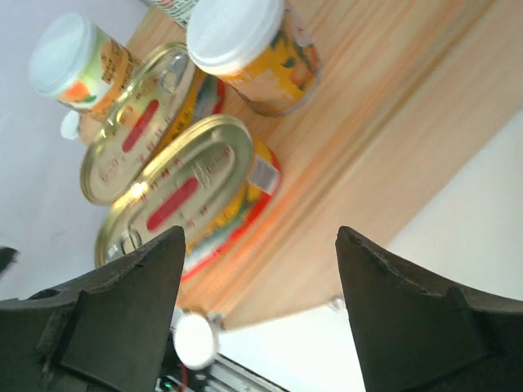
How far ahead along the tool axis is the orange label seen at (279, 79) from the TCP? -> 10.3 centimetres.
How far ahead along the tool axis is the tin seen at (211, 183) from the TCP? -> 5.4 centimetres.
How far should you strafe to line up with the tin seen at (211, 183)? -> Left: 3.2 centimetres.
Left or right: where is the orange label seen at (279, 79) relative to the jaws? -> Right.
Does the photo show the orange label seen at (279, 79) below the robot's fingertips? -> No.
